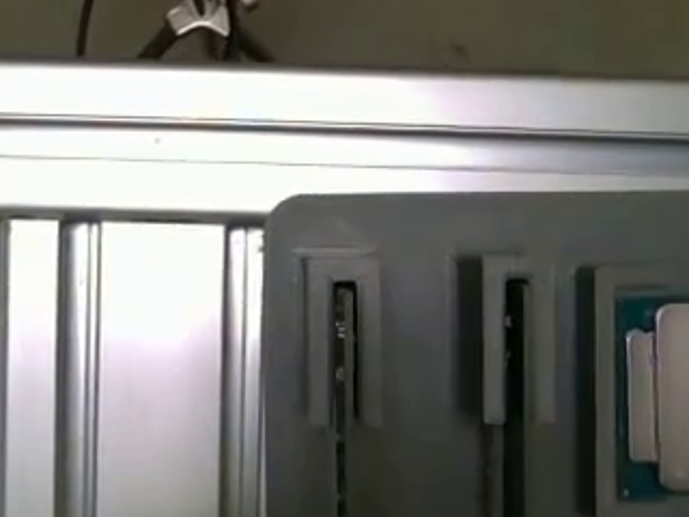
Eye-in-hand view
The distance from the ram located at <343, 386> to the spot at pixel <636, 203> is 83 mm.
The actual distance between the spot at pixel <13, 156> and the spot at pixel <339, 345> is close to 91 mm.
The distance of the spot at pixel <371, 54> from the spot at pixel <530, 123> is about 881 mm.
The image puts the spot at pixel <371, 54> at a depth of 1064 mm.
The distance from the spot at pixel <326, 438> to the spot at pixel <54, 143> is 96 mm.
